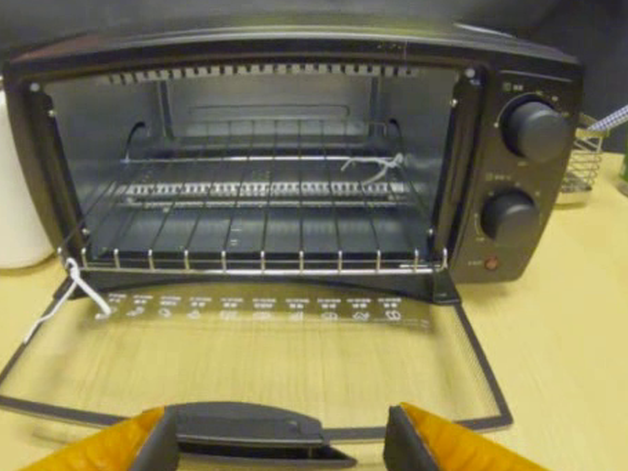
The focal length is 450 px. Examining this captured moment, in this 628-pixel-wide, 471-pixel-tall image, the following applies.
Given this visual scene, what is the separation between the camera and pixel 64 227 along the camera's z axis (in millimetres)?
263

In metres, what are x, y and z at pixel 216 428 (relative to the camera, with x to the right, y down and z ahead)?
(-0.040, 0.092, 0.164)

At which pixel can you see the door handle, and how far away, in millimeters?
(254, 430), 165 millimeters

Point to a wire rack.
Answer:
[254, 216]

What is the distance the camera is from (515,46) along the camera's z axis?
0.206 metres

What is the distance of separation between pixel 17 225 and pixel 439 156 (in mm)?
304

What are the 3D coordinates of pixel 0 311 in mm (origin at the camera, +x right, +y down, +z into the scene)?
(-236, 65, 269)

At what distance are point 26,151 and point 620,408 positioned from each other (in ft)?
1.326

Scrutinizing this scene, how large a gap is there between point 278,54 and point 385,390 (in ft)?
0.694

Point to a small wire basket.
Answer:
(581, 163)

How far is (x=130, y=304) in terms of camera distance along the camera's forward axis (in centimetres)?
28.6

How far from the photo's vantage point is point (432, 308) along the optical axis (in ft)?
0.968

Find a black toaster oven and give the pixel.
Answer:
[289,154]

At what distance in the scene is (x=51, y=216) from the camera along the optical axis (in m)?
0.252

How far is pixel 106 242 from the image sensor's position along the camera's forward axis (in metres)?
0.297

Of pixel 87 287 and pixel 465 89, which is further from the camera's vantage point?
pixel 87 287

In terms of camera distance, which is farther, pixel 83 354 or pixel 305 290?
pixel 305 290

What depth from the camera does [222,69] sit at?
0.204 meters

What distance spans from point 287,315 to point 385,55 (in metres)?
0.190

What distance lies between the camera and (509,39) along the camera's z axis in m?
0.244
